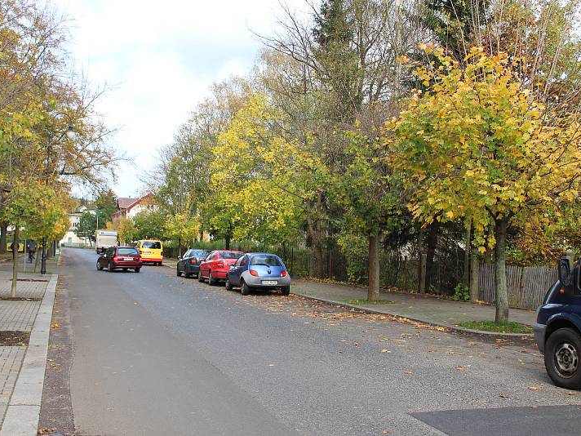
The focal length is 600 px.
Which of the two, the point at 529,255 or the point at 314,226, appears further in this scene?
the point at 314,226

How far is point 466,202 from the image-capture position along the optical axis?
11453mm

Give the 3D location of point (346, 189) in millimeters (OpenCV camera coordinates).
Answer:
(1585, -821, 16984)

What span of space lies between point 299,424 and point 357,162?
11.4 meters

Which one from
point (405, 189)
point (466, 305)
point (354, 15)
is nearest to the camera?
point (405, 189)

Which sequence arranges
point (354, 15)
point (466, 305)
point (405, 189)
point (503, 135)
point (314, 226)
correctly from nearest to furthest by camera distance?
point (503, 135)
point (405, 189)
point (466, 305)
point (354, 15)
point (314, 226)

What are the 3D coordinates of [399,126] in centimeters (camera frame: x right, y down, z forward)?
(216, -181, 1190)

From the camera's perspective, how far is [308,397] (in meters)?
6.65

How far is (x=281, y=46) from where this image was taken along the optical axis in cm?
2753

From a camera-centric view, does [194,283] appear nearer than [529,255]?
No

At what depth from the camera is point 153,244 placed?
49.3 meters

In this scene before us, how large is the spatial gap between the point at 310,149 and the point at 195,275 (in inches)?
444

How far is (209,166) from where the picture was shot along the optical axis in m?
47.6

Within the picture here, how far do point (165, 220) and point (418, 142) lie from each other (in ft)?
172

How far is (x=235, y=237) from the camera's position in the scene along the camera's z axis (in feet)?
109

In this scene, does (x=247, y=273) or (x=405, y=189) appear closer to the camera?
(x=405, y=189)

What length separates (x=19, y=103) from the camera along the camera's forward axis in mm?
10781

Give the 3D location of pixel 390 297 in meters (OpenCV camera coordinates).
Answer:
(3.30, 2.62, 19.75)

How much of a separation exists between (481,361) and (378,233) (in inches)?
330

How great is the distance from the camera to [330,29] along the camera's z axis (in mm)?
26344

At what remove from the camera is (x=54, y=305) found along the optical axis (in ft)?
53.7

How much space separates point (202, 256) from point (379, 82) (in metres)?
13.4

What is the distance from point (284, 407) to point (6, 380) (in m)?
3.40
